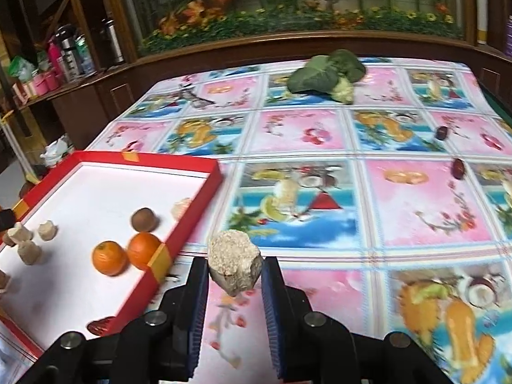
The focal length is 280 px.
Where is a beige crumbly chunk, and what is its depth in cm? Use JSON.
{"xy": [235, 263], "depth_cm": 11.4}
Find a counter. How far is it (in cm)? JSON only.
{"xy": [418, 213], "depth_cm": 21.9}
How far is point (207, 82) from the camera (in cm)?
57.2
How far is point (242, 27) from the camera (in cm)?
113.8
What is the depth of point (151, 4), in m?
1.150
